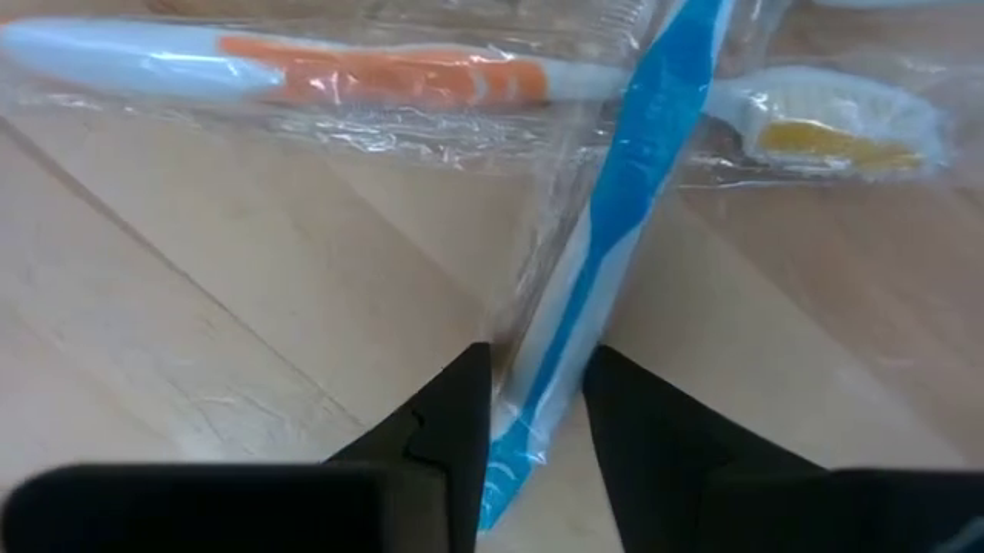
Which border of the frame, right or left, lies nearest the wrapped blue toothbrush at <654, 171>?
right

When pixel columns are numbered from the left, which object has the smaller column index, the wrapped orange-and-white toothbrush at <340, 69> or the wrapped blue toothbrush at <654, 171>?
the wrapped orange-and-white toothbrush

